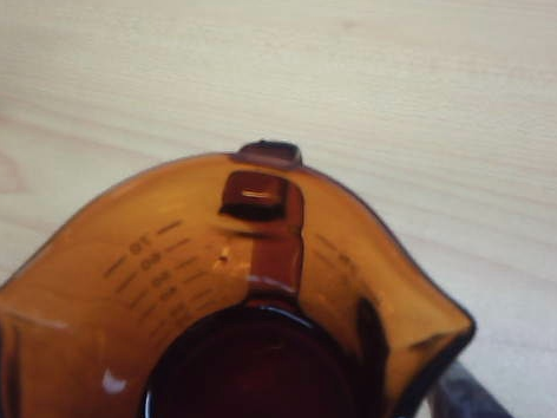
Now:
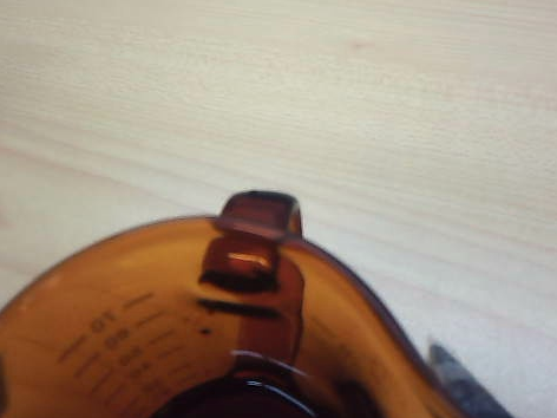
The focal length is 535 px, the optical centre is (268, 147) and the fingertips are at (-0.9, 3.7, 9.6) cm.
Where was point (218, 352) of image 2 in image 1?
[234, 278]
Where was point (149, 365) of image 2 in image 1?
[176, 289]
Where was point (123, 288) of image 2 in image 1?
[155, 216]
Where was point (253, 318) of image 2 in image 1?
[264, 245]
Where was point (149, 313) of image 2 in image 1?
[177, 240]
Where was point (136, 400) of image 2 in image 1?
[164, 322]
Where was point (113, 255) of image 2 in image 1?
[146, 186]
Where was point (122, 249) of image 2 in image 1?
[153, 181]
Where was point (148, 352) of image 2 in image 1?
[175, 276]
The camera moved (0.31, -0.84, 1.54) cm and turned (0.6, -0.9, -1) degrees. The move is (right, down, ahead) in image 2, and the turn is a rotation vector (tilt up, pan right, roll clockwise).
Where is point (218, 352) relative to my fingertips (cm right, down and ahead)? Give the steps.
Same point in image 1: (234, 278)
Lens distortion: small
Without the rotation = (234, 278) rotated by (-0.6, 0.9, 1) degrees = (240, 283)
Disparity in y = 283 - 352 = -69 px
Pixels from centre = 283 - 147 = 136 px
Depth = (focal length × move down - pixels from centre × move ahead) / disparity = (535 × (-0.84) - 136 × 1.54) / (-69) = (-449.4 - 209.44) / (-69) = -658.84 / (-69) = 9.5 cm
Right of the camera = (x - centre x) × depth / focal length = (218 - 268) × 9.5 / 535 = -0.9 cm
Down from the camera = (y - centre y) × depth / focal length = (352 - 147) × 9.5 / 535 = 3.6 cm
Offset = (right, down, depth) - fingertips = (-0.9, 3.6, 9.5) - (-0.9, 3.7, 9.6) = (0.0, -0.1, -0.1) cm
Between the fingers? yes
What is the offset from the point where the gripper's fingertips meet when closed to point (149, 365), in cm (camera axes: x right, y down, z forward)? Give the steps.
Same point in image 1: (176, 289)
Lens distortion: small
Without the rotation = (176, 289) rotated by (-0.6, 0.9, 1) degrees = (182, 293)
Disparity in y = 293 - 365 = -72 px
Pixels from centre = 293 - 147 = 146 px
Depth = (focal length × move down - pixels from centre × move ahead) / disparity = (535 × (-0.84) - 146 × 1.54) / (-72) = (-449.4 - 224.84) / (-72) = -674.24 / (-72) = 9.4 cm
Right of the camera = (x - centre x) × depth / focal length = (149 - 268) × 9.4 / 535 = -2.1 cm
Down from the camera = (y - centre y) × depth / focal length = (365 - 147) × 9.4 / 535 = 3.8 cm
Offset = (right, down, depth) - fingertips = (-2.1, 3.8, 9.4) - (-0.9, 3.7, 9.6) = (-1.2, 0.1, -0.2) cm
Between the fingers? yes
